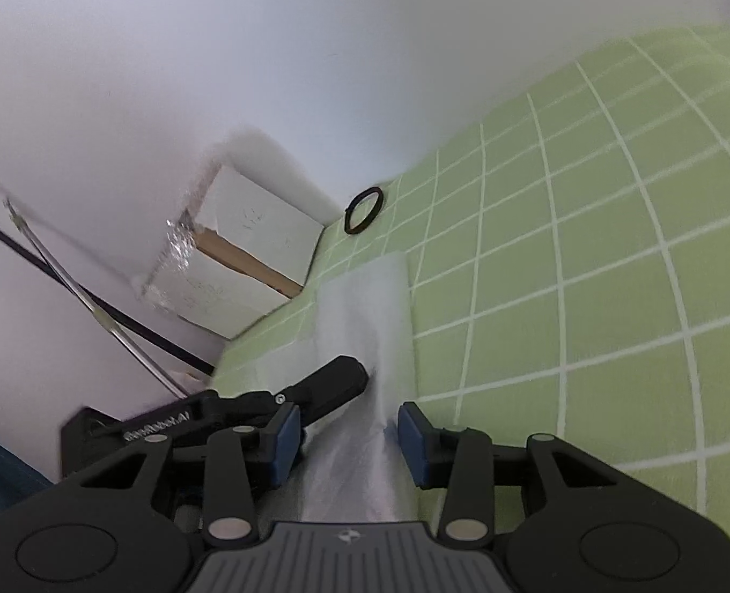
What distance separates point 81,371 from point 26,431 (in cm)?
18.3

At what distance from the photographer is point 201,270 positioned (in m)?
0.393

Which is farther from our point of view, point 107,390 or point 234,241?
point 107,390

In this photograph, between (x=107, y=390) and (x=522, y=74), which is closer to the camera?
(x=522, y=74)

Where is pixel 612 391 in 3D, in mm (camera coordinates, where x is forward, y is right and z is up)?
(100, 76, -28)

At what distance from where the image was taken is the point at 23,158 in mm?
479

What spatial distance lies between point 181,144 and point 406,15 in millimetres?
310

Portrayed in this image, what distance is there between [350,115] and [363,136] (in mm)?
26

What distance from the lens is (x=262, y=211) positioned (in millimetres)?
395

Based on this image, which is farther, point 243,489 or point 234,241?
point 234,241

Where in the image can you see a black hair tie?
(364,210)

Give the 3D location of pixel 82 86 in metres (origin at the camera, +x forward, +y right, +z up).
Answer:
(0.369, -0.374, 0.288)

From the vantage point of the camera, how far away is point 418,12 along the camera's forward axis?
26.0cm

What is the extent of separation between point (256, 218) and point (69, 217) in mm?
485

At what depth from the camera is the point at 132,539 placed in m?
0.042

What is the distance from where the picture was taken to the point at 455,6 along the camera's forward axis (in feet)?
0.818

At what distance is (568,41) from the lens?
0.243 m

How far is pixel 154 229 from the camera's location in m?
0.559
